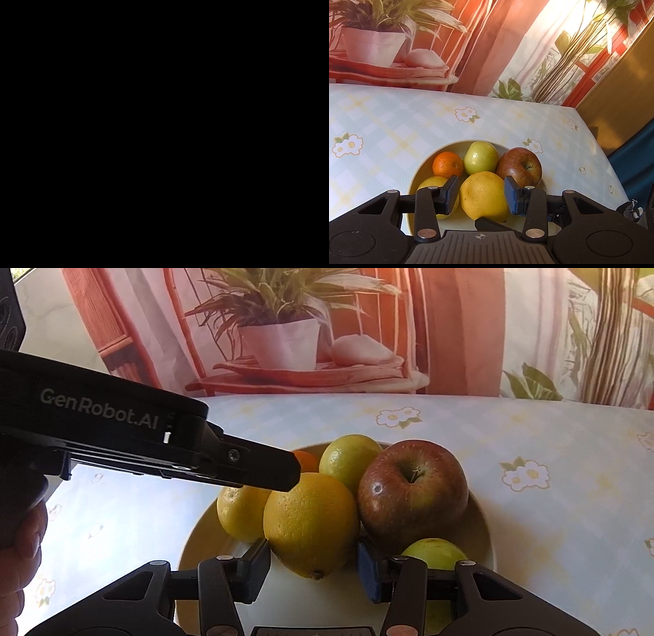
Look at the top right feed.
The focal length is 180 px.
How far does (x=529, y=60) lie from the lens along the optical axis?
1.491 feet

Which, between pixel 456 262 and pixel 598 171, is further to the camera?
pixel 598 171

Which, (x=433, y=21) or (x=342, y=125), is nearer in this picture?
(x=342, y=125)

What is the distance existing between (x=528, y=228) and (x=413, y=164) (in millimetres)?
192

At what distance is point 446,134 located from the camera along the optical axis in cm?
27.2

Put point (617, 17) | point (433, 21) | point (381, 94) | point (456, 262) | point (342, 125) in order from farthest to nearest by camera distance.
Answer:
point (617, 17)
point (433, 21)
point (381, 94)
point (342, 125)
point (456, 262)

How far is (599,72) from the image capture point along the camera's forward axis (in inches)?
21.93

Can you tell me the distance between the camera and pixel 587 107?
677 millimetres

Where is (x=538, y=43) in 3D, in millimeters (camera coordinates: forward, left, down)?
(415, -121, -222)

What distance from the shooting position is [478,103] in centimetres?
35.4

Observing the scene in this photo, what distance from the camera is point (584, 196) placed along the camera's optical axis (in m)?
0.086

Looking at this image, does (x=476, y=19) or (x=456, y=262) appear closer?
(x=456, y=262)

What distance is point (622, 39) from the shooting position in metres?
0.435

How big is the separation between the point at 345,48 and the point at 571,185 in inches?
20.90

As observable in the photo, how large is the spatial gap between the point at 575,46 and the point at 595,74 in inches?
7.34

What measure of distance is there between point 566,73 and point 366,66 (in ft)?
1.774

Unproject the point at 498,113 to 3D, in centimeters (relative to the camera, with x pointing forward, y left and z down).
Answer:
(35.7, -1.4, -3.5)

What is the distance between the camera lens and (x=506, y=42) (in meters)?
0.391

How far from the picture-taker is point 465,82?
1.495 ft

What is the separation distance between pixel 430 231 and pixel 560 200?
0.070 meters

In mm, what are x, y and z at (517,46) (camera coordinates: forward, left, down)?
(409, -64, -206)

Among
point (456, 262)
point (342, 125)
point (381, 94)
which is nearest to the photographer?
point (456, 262)

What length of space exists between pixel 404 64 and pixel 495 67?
0.222 m
